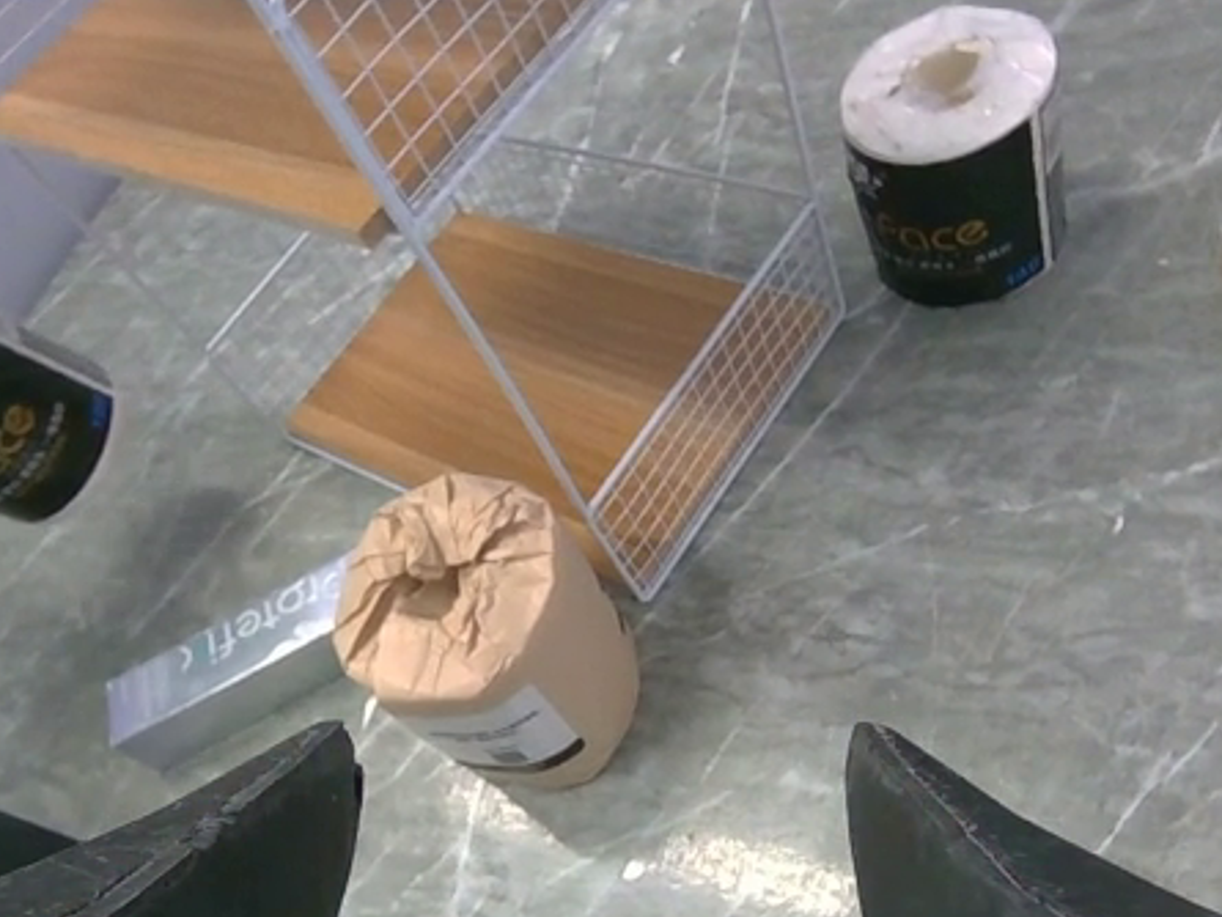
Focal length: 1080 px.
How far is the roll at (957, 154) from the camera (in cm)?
49.6
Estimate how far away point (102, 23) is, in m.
0.49
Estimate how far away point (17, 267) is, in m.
0.90
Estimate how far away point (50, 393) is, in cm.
55.1
